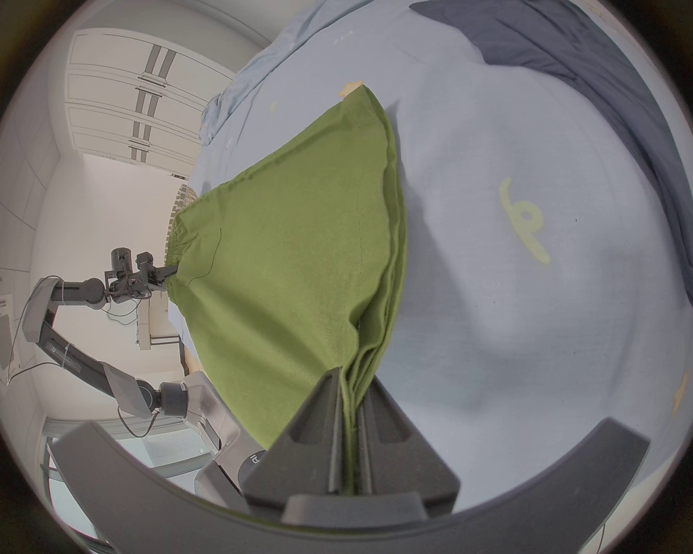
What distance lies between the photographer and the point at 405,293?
11.4 cm

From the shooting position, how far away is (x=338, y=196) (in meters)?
0.140

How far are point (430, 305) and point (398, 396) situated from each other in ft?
0.215

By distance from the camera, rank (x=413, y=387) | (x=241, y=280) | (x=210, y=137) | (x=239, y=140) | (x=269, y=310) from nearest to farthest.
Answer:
(x=413, y=387) < (x=269, y=310) < (x=241, y=280) < (x=239, y=140) < (x=210, y=137)

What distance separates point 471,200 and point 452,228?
21 millimetres

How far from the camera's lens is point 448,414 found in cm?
9.0

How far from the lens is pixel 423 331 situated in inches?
4.19

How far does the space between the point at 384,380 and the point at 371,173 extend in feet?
0.481

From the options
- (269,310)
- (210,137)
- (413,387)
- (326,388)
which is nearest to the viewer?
(326,388)

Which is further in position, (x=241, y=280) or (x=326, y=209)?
(x=241, y=280)

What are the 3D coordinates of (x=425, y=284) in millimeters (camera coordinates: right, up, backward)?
(48, -4, -109)

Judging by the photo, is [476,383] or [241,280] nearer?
[476,383]

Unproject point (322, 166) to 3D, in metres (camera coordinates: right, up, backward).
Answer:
(-0.022, 0.101, -0.154)

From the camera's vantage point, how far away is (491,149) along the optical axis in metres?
0.086

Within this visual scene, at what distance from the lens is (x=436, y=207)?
0.108 meters

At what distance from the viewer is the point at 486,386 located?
81mm

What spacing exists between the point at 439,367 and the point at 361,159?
15.7 centimetres

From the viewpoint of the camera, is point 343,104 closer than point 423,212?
No

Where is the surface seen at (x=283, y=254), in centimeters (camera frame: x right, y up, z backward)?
(-5.7, 2.1, -16.5)

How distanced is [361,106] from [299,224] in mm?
120

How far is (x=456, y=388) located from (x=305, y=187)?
19.5cm

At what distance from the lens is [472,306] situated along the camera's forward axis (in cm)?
9.2

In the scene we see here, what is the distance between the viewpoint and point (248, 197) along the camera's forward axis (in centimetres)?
22.2
